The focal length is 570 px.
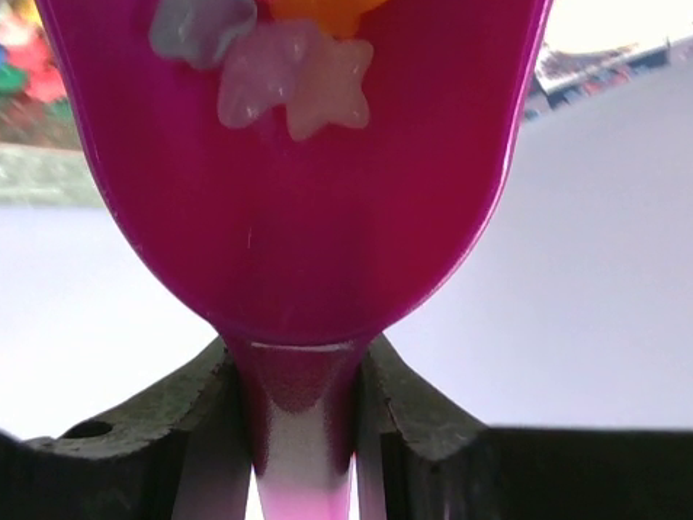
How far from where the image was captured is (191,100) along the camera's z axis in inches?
3.12

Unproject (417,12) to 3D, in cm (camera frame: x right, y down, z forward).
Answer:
(0.9, -3.2, 7.3)

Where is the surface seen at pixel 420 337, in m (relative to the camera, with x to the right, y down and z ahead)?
(0.097, 0.103, 0.764)

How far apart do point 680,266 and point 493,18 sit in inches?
24.36

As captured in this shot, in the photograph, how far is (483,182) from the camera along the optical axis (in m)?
0.082

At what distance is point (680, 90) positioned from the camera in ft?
1.947

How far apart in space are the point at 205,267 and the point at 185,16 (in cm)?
3.6

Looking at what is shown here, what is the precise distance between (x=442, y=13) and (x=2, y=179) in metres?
0.492

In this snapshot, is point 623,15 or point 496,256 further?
point 496,256

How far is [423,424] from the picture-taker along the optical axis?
0.252 ft

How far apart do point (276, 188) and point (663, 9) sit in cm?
49.8

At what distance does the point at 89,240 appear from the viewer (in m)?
0.626

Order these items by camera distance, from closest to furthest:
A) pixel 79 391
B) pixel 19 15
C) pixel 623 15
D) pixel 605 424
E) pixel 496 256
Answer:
1. pixel 19 15
2. pixel 623 15
3. pixel 79 391
4. pixel 605 424
5. pixel 496 256

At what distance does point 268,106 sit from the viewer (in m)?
0.079

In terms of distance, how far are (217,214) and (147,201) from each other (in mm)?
11

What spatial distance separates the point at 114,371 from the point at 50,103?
34.9 cm

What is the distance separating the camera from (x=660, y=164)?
605 millimetres

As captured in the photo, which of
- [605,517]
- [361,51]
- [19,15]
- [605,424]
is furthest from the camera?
[605,424]

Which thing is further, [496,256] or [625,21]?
[496,256]

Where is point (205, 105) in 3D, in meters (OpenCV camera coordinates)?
(-0.020, -0.022, 0.080)

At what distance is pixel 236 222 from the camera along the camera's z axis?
0.086 meters

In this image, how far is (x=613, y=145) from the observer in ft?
2.068

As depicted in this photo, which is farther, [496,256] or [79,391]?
[496,256]
